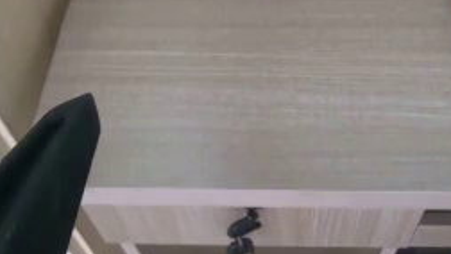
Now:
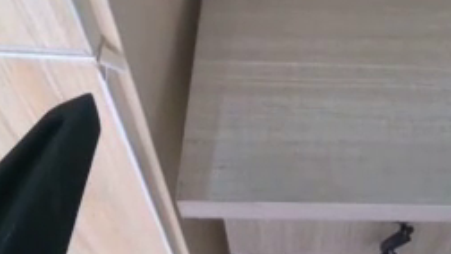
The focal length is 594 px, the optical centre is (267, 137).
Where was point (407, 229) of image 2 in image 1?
[253, 215]
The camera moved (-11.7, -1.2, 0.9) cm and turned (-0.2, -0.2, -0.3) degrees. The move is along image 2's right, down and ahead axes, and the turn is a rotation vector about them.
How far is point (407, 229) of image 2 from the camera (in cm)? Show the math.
Same point in image 1: (253, 215)
Lens distortion: small
Without the rotation = (253, 215) rotated by (0.2, 0.2, 0.3) degrees = (255, 213)
Parallax in x = 255 - 407 = -152 px
Pixels from centre = 255 - 267 = -12 px
Depth = (focal length × move right - pixels from centre × move ahead) / parallax = (594 × (-11.7) - (-12) × 0.9) / (-152) = (-6949.8 - (-10.8)) / (-152) = -6939 / (-152) = 45.7 cm
